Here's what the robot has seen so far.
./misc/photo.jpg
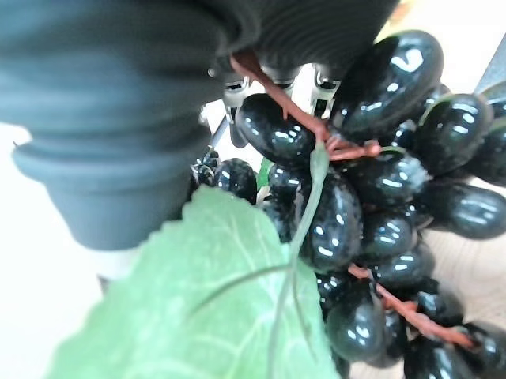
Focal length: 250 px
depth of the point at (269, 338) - 6cm
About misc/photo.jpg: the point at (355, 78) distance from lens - 7cm
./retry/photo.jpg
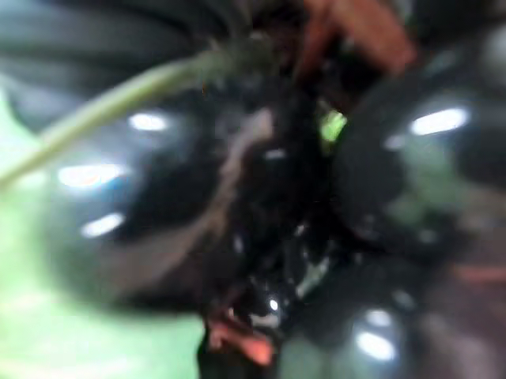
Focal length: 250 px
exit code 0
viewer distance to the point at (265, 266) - 8cm
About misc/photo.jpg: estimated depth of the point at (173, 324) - 6cm
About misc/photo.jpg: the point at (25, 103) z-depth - 4cm
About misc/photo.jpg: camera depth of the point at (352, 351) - 7cm
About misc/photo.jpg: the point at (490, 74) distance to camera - 14cm
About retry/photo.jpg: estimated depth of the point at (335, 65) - 6cm
